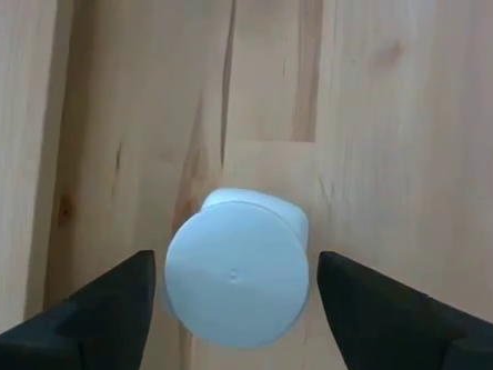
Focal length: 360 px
**please estimate depth for the white-capped melatonin bottle at (238, 272)**
0.102 metres

